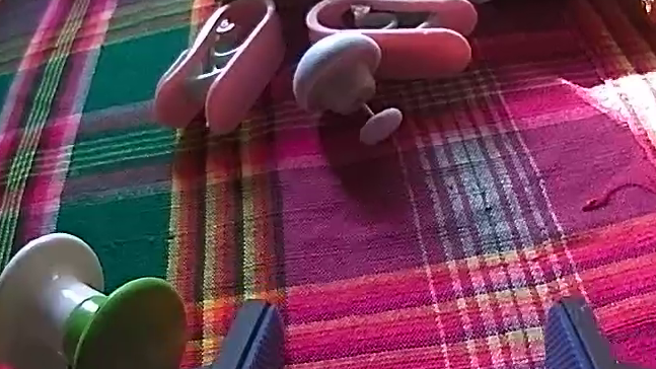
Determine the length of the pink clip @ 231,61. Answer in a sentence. The span of the pink clip @ 231,61 along its longest direction is 4.8 cm.
